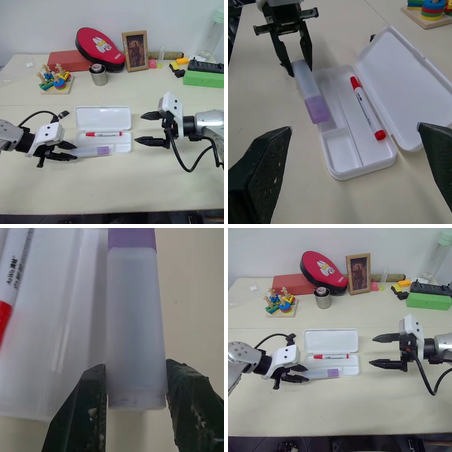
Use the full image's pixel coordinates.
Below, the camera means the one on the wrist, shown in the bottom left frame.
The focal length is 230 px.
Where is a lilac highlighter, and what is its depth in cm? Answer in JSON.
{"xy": [133, 326], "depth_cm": 10.1}
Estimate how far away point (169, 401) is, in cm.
9.4
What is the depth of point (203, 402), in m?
0.070
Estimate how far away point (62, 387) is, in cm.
13.9
